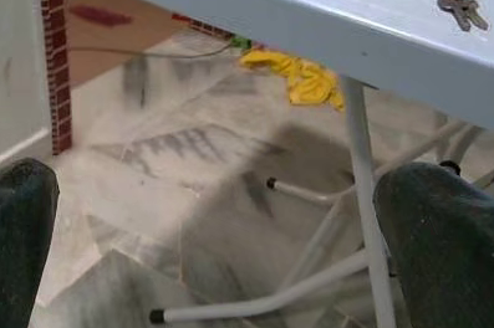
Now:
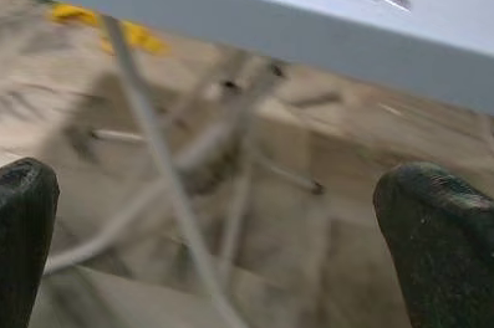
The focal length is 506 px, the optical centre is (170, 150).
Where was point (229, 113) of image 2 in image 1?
hidden
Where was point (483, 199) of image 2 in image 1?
on the gripper
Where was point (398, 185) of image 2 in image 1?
on the gripper
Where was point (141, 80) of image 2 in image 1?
[365, 149]
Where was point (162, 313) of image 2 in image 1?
out of view
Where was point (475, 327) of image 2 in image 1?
on the gripper
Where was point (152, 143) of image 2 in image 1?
[362, 216]
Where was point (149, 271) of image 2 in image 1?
out of view
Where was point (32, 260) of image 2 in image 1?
on the gripper
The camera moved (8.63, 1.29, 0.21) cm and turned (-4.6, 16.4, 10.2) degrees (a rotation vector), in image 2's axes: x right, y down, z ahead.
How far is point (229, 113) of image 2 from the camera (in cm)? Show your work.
In image 1: hidden, so can't triangulate
Depth ≈ 68.3 cm
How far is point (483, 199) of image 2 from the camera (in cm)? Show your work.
In image 1: it moves with the camera, so can't triangulate
Depth ≈ 7.8 cm
